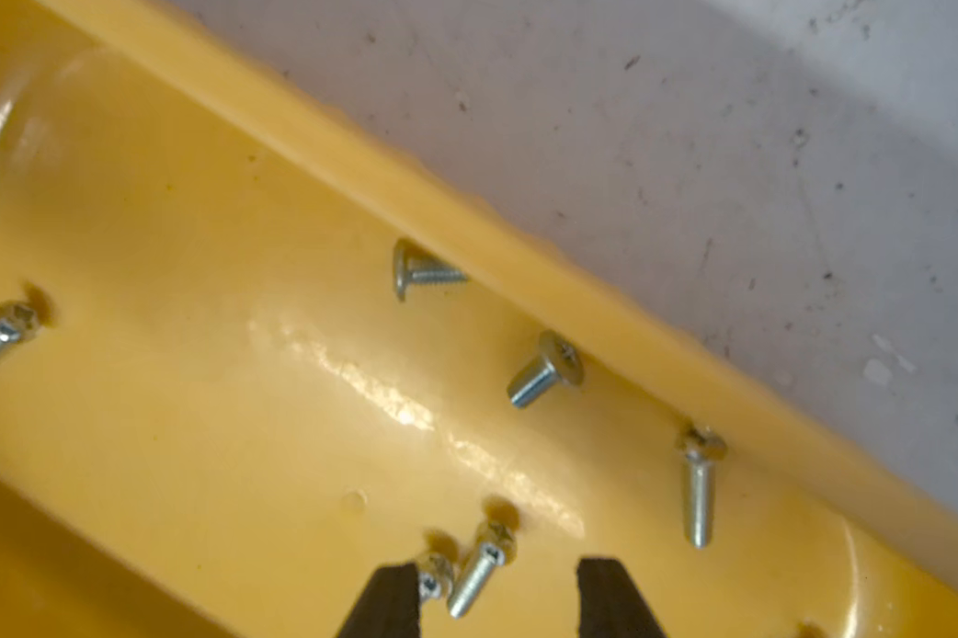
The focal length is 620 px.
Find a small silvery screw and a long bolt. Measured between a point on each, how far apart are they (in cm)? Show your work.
Small silvery screw: at (701, 476), depth ~ 13.1 cm
Long bolt: at (494, 549), depth ~ 14.1 cm
Gap across the image ~ 4.8 cm
Depth gap = 14.1 - 13.1 = 1.0 cm
Total distance = sqrt(gap across the image**2 + depth gap**2) = sqrt(4.8**2 + 1.0**2) = 4.9 cm
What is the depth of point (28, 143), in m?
0.139
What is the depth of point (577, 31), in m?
0.122
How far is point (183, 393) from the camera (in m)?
0.147
